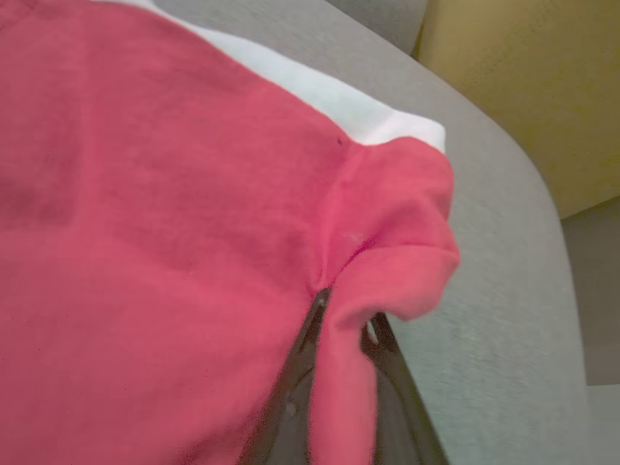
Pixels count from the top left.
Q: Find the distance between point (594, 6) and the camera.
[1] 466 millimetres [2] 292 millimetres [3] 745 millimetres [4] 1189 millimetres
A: 2
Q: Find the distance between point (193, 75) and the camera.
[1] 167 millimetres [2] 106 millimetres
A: 1
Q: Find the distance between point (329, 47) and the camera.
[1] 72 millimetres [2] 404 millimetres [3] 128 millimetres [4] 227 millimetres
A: 4
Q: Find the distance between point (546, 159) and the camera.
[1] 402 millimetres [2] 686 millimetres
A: 1
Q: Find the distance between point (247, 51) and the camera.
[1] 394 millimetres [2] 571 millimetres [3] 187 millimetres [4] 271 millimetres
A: 3
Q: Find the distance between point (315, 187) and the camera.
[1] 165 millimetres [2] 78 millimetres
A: 1
